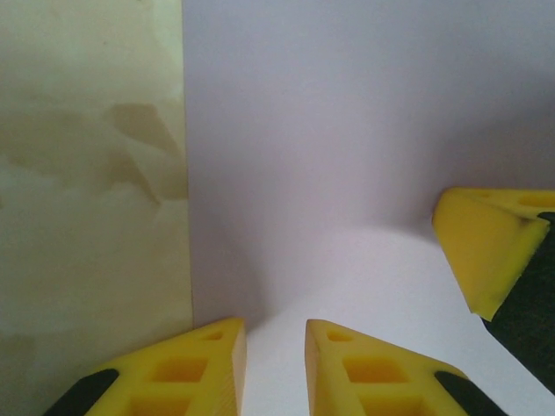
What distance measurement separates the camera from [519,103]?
12.3 centimetres

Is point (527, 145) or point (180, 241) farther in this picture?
point (527, 145)

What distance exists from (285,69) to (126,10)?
38 mm

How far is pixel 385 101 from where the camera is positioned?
102 millimetres

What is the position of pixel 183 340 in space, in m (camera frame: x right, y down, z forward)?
(-0.021, 0.030, 0.076)

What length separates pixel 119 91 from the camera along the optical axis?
0.211ft

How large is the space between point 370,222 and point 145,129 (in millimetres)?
73

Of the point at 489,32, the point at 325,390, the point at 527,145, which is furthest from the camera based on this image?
the point at 527,145

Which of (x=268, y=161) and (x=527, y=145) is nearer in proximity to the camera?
(x=268, y=161)

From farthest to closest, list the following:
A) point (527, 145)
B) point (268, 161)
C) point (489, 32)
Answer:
point (527, 145)
point (489, 32)
point (268, 161)

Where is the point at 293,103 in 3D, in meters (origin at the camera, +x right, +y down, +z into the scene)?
(0.004, -0.027, 0.090)

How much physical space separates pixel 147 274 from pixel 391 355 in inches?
2.14

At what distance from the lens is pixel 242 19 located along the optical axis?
7.8cm

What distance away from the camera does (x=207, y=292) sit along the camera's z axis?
0.085m

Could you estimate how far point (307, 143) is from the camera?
94 millimetres

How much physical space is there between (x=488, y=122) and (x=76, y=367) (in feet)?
0.459

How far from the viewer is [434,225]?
119 mm

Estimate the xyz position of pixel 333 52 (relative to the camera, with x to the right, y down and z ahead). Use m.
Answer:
(0.015, -0.041, 0.092)

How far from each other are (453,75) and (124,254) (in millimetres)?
108

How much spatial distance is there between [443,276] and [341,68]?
0.286ft

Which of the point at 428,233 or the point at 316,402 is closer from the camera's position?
the point at 316,402

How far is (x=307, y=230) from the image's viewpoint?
101 millimetres

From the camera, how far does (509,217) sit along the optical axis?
0.085 metres
